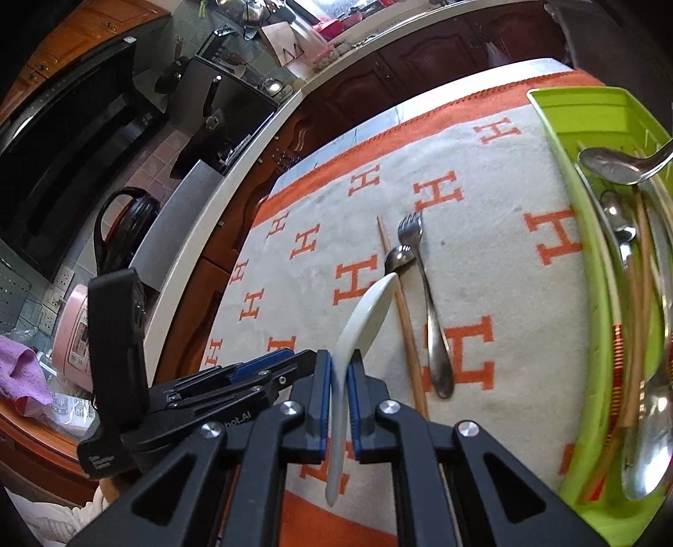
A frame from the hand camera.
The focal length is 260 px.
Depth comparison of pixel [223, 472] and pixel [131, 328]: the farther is pixel [131, 328].
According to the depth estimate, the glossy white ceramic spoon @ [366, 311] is 12.5 centimeters from the camera.
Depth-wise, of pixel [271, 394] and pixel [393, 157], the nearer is pixel [271, 394].
